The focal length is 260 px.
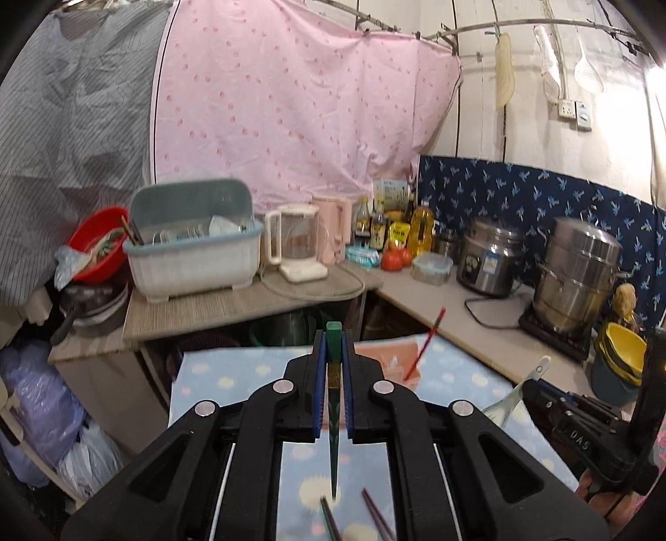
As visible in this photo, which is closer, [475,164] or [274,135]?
[274,135]

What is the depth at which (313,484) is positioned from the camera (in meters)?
0.285

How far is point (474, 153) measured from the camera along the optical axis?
1089mm

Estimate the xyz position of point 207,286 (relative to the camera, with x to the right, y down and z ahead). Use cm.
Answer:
(-35.7, 4.7, 66.3)

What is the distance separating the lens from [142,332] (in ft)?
1.568

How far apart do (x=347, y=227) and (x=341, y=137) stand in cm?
43.0

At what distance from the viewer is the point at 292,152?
2.964ft

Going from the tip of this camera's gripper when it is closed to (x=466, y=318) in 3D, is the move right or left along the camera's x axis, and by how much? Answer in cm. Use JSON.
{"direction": "right", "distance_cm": 40.9}

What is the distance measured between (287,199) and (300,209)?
0.239 meters

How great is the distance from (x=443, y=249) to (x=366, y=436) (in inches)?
45.82

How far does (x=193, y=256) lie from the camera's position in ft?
1.933

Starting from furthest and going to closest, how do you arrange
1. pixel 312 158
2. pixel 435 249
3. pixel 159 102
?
pixel 435 249 > pixel 312 158 > pixel 159 102

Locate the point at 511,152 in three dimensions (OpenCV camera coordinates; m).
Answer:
(0.850, -0.560, 0.911)

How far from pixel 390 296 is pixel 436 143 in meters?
1.014

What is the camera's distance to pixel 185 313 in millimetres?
578

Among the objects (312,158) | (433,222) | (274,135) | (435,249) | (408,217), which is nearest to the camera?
(274,135)

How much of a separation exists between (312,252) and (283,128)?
484 millimetres

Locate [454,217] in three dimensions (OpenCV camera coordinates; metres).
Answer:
(0.627, -0.276, 1.207)

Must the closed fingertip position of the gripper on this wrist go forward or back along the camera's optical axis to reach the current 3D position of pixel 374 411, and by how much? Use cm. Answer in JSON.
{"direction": "back", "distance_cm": 6.3}

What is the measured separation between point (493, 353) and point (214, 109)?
1126 millimetres

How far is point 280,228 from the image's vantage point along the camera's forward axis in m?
0.790

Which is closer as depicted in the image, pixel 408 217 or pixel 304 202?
pixel 304 202

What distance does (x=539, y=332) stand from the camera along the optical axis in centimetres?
56.7

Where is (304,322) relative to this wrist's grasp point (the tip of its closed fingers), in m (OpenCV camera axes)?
(-0.105, 0.152, 0.774)

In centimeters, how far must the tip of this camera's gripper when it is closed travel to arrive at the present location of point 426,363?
53.0

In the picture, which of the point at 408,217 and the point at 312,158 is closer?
the point at 312,158

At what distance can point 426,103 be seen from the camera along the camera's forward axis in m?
1.061
